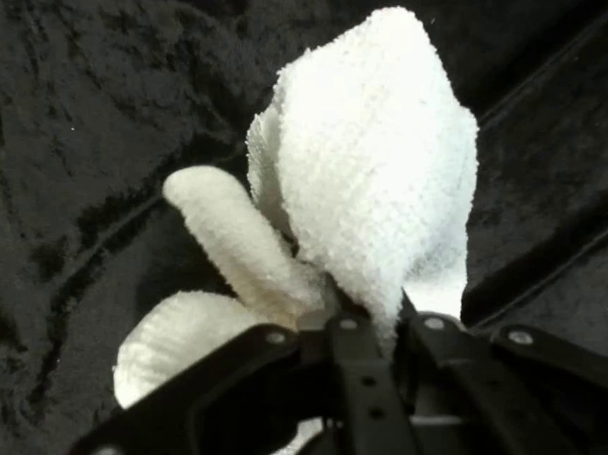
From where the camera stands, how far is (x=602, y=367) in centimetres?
11.4

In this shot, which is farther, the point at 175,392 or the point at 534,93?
the point at 534,93

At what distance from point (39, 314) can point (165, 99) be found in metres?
0.153

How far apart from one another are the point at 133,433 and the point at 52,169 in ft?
0.765

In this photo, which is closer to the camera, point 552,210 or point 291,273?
point 291,273

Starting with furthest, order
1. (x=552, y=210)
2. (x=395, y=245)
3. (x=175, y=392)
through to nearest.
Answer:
1. (x=552, y=210)
2. (x=395, y=245)
3. (x=175, y=392)

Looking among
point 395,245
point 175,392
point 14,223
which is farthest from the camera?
point 14,223

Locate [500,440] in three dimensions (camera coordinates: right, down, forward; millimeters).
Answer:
(31, 34, 85)

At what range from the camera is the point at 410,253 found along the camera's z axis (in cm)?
13.7

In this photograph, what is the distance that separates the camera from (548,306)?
342 mm

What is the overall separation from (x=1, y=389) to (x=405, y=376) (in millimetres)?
288

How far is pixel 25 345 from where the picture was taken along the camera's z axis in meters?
0.310

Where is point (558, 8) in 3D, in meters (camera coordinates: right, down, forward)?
(0.133, -0.115, 0.283)

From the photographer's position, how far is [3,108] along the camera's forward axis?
26.5cm

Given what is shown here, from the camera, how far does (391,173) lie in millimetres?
135

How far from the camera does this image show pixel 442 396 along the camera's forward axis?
0.109 m

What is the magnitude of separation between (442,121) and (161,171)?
7.42 inches

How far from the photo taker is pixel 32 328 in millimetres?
308

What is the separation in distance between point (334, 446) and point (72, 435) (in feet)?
1.031

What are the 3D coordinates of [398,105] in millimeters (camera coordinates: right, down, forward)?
(24, -32, 138)

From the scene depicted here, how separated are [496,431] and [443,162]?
74 millimetres

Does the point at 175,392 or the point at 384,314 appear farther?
the point at 384,314

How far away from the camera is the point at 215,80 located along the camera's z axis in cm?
27.7
